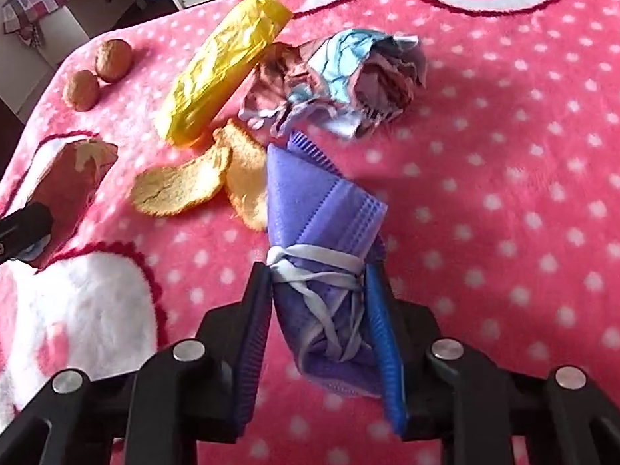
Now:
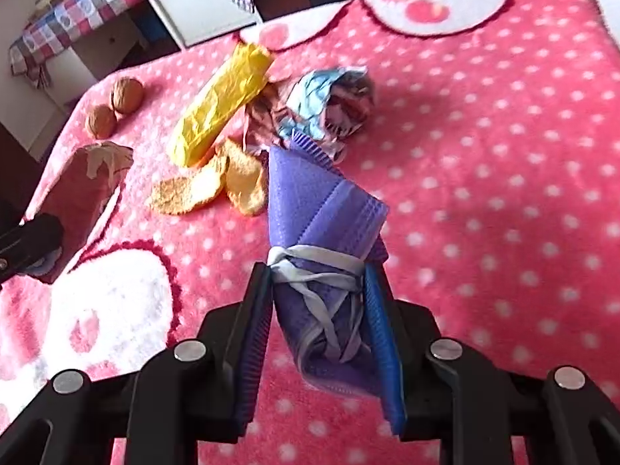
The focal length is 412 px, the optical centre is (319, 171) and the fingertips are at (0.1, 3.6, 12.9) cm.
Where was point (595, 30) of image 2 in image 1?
out of view
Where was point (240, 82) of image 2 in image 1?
[245, 30]
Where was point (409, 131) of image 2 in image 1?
[463, 128]
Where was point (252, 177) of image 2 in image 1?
[260, 174]
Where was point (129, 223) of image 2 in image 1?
[107, 218]
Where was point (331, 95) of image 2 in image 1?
[370, 60]
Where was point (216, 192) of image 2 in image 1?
[214, 192]
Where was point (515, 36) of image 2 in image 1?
[581, 24]
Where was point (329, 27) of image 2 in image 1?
out of view
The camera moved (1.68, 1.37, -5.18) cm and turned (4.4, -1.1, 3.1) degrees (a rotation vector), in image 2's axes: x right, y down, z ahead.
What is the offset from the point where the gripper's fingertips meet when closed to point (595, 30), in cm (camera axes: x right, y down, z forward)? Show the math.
Same point in image 1: out of view, so can't triangulate
Depth by eye ≈ 20.8 cm
Right of the camera ≈ 17.6 cm
Down from the camera ≈ -9.0 cm
Offset = (right, down, depth) - fingertips = (17.6, -9.0, 20.8) - (0.1, 3.6, 12.9) = (17.5, -12.6, 7.9) cm
Between the fingers? no
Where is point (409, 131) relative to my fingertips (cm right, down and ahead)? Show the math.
Same point in image 1: (463, 128)
Lens distortion: too large to triangulate
Depth by eye ≈ 22.6 cm
Right of the camera = (x - centre x) · depth / focal length = (409 - 319) · 22.6 / 412 = 4.9 cm
Down from the camera = (y - centre y) · depth / focal length = (131 - 171) · 22.6 / 412 = -2.2 cm
Offset = (right, down, depth) - fingertips = (4.9, -2.2, 22.6) - (0.1, 3.6, 12.9) = (4.8, -5.8, 9.7) cm
Between the fingers? no
